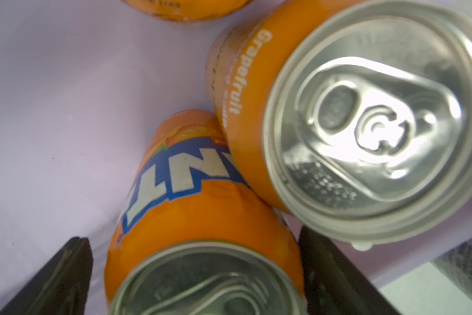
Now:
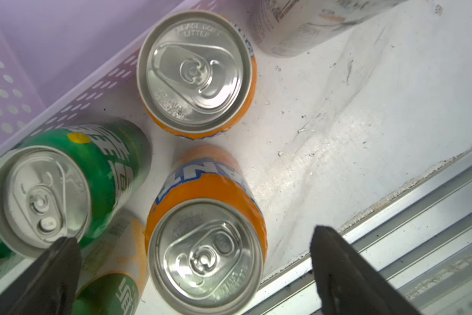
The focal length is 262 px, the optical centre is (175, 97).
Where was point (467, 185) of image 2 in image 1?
out of view
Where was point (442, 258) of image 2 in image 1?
out of view
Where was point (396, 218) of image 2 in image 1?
out of view
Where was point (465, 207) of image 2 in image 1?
out of view
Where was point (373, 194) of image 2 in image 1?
out of view
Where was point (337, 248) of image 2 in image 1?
on the gripper
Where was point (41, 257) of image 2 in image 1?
on the gripper
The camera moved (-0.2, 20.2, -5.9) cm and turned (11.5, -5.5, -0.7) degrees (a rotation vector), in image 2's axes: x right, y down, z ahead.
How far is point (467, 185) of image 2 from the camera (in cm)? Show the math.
Match in image 1: out of view, so can't triangulate
Depth ≈ 21.3 cm
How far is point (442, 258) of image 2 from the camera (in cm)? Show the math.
Match in image 1: out of view, so can't triangulate
Depth ≈ 21.6 cm
